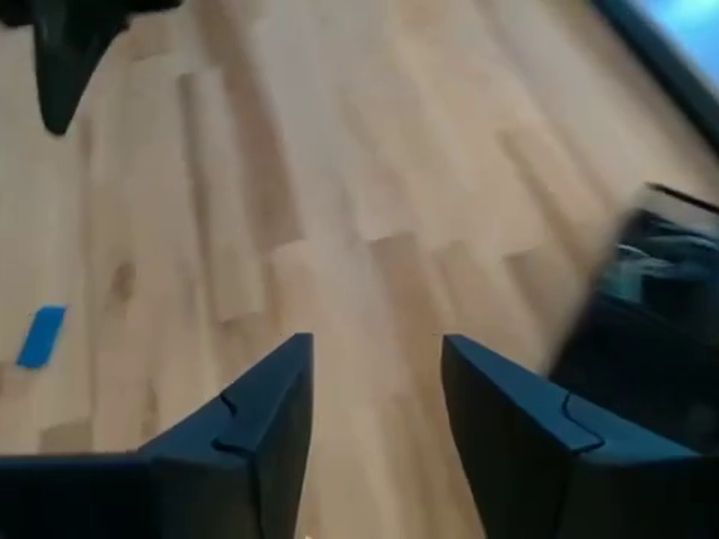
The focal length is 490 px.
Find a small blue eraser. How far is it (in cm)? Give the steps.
Location: (48, 319)
Edges: (30, 367), (54, 306)
Apparent size = sqrt((54 - 30)^2 + (367 - 306)^2) = 66 px
True size ≈ 4.9 cm
Depth = focal length * true size / apparent size = 490 * 4.9 / 66 = 36.4 cm
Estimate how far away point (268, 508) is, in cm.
6.5
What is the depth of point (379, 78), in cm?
44.8
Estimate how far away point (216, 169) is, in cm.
42.5
